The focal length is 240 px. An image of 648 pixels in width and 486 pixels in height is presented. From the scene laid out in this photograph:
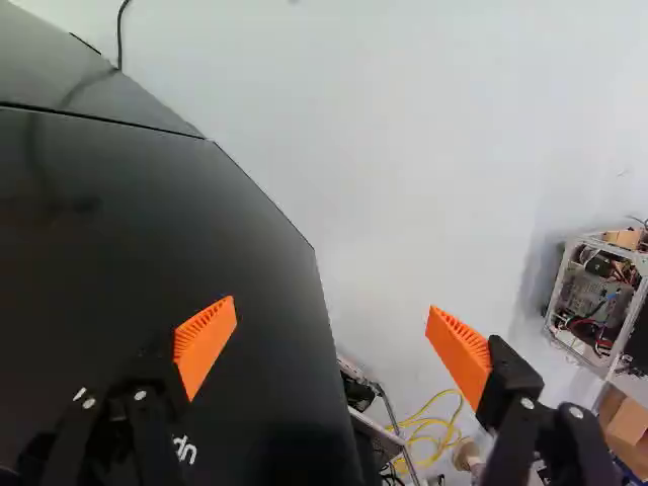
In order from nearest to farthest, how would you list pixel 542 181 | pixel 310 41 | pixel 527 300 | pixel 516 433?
pixel 516 433
pixel 310 41
pixel 542 181
pixel 527 300

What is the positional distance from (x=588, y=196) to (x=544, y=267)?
349 millimetres

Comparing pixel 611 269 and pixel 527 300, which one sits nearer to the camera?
pixel 611 269

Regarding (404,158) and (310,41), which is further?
(404,158)

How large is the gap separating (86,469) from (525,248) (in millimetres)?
1359

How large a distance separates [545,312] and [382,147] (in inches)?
47.09

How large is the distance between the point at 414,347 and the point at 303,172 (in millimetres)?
937

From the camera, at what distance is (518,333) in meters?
1.250

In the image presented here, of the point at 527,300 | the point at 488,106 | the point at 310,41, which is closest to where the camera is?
the point at 310,41

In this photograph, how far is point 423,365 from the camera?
121.4 centimetres

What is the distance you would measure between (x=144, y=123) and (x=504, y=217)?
118.4 centimetres

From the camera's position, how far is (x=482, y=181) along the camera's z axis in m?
0.918

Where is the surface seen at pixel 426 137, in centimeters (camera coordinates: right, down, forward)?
(31.6, -40.7, 82.8)

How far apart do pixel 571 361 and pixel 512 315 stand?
0.673 metres

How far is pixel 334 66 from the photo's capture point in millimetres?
714

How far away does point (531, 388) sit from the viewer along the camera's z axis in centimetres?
11.2

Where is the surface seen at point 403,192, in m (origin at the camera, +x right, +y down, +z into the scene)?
(0.251, -0.229, 0.884)

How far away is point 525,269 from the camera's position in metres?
1.107

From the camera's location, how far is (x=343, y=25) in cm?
68.1

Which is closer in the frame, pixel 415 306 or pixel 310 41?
pixel 310 41

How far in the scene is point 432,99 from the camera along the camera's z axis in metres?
0.788

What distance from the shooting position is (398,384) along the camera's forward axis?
123.1 centimetres

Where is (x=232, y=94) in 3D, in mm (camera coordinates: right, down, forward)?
(-298, -469, 697)
